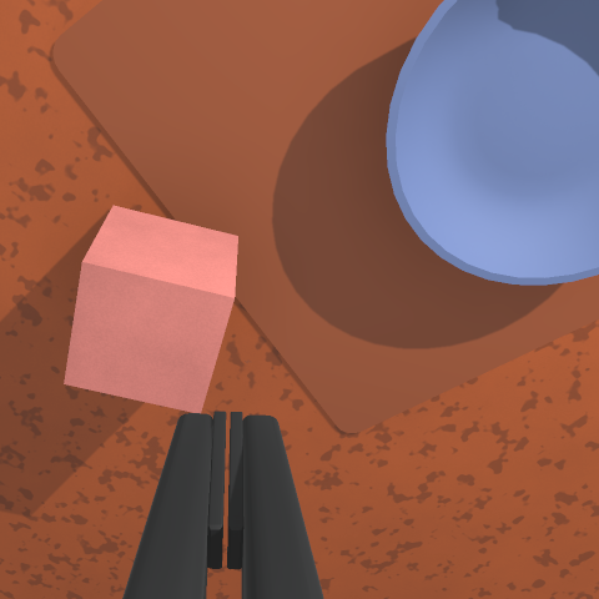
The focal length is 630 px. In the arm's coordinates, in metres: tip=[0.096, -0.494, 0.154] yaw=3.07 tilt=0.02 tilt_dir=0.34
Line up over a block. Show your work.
Block: at (152, 310)
Going straight down, the gripper lands at: (241, 189)
Error right in the image ≈ -0.027 m
Error up in the image ≈ -0.025 m
Image right, in the arm's axes = (cos(yaw), sin(yaw)) = (cos(3.07), sin(3.07)) = (-0.997, 0.072)
Image up, in the arm's axes = (-sin(yaw), cos(yaw)) = (-0.072, -0.997)
Move = error right * image right + error up * image up = -0.027 * (-0.997, 0.072) + (-0.025) * (-0.072, -0.997) = (0.029, 0.023) m
Goal = tip + move = (0.096, -0.494) + (0.029, 0.023) = (0.125, -0.471) m
Distance to move = sqrt(0.029^2 + 0.023^2) = 0.037 m
Lined up to begin with (within 0.02 m)? 0.037 >= 0.02, so no
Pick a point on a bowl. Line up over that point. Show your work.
Bowl: at (568, 130)
Going straight down, the gripper lands at: (241, 189)
Error right in the image ≈ 0.113 m
Error up in the image ≈ 0.026 m
Image right, in the arm's axes = (cos(yaw), sin(yaw)) = (cos(3.07), sin(3.07)) = (-0.997, 0.072)
Image up, in the arm's axes = (-sin(yaw), cos(yaw)) = (-0.072, -0.997)
Move = error right * image right + error up * image up = 0.113 * (-0.997, 0.072) + 0.026 * (-0.072, -0.997) = (-0.115, -0.018) m
Goal = tip + move = (0.096, -0.494) + (-0.115, -0.018) = (-0.019, -0.512) m
Distance to move = sqrt((-0.115)^2 + (-0.018)^2) = 0.116 m
Lined up to begin with (within 0.02 m)? 0.116 >= 0.02, so no
